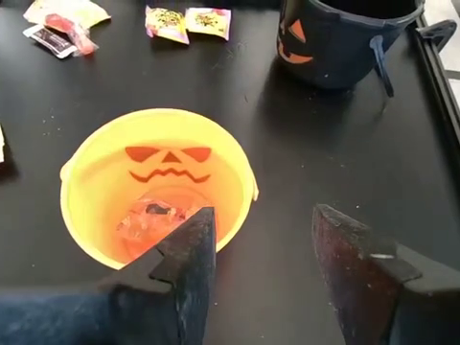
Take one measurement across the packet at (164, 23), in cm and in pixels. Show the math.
Real size ≈ 6.0 cm
Edge pixels: (146, 20), (184, 28)
Size in the image = √((184 - 146)² + (28 - 20)²) = 39 px
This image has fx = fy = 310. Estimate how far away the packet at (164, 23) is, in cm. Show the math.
Depth = focal length · real size / size in the image = 310 · 6.0 / 39 = 47.7 cm
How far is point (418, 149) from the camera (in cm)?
43.3
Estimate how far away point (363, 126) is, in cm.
44.4
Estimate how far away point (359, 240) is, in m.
0.077
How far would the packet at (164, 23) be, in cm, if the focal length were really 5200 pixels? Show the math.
Depth = focal length · real size / size in the image = 5200 · 6.0 / 39 = 800.0 cm
